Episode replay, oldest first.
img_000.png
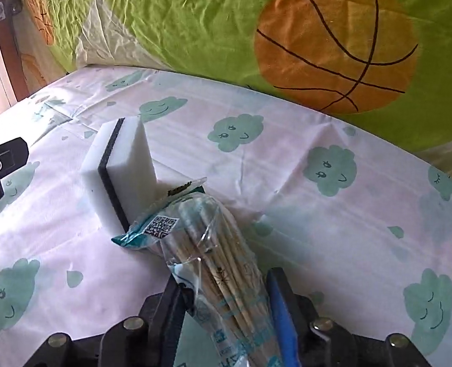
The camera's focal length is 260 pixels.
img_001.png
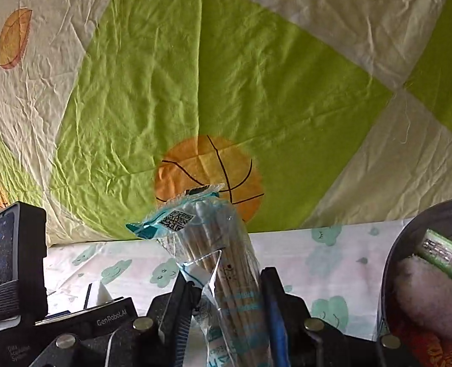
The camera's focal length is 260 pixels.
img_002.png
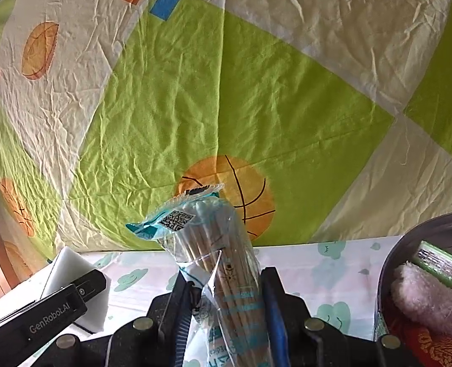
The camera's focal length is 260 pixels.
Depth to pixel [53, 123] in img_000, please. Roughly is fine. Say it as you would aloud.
Twenty-six centimetres.
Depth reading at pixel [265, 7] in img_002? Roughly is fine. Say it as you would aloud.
Twenty-six centimetres.
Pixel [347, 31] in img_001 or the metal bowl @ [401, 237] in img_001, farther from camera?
Pixel [347, 31] in img_001.
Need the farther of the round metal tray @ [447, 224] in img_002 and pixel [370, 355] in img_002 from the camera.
The round metal tray @ [447, 224] in img_002.
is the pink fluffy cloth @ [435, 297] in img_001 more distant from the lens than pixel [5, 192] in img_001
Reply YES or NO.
NO.
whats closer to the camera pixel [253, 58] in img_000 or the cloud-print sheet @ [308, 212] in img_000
The cloud-print sheet @ [308, 212] in img_000.
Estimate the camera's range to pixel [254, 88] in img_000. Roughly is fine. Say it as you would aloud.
Twenty-eight centimetres.
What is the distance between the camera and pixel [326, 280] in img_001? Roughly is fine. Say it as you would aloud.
Twenty-three centimetres.
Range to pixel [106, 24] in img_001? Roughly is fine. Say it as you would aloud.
Twenty-seven centimetres.
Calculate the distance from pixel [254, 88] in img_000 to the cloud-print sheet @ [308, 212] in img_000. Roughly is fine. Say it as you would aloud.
Seventeen centimetres.
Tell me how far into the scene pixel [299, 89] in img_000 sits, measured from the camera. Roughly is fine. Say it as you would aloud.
Twenty-four centimetres.
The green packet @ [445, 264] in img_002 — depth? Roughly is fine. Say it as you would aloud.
Fifteen centimetres.
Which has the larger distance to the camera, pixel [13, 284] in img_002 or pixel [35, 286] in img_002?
Pixel [13, 284] in img_002.
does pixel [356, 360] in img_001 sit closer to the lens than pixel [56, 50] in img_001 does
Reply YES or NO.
YES.
